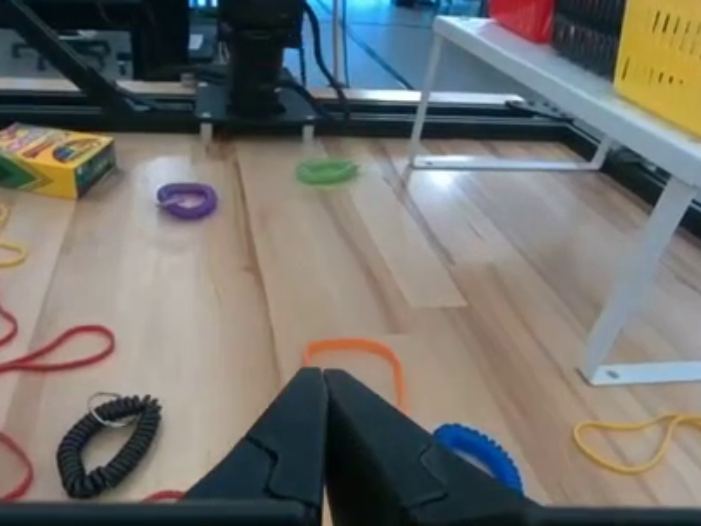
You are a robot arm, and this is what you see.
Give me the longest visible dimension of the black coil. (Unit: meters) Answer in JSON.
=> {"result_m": 0.056}
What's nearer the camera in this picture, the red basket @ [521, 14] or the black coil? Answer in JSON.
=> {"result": "black coil"}
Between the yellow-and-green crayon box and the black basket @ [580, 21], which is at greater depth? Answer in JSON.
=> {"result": "yellow-and-green crayon box"}
